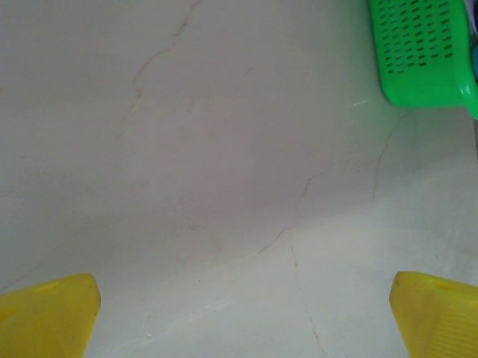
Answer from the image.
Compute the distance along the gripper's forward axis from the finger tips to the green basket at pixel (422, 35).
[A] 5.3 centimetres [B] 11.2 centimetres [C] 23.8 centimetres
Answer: C
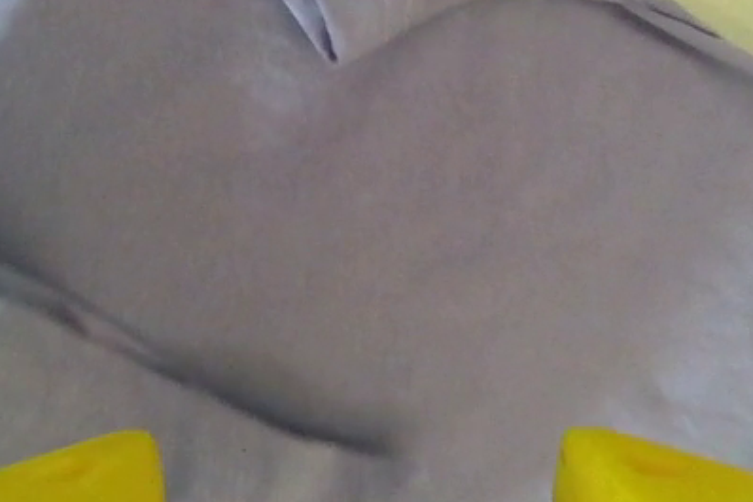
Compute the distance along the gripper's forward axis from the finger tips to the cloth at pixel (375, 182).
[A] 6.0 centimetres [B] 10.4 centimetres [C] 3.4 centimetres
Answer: B
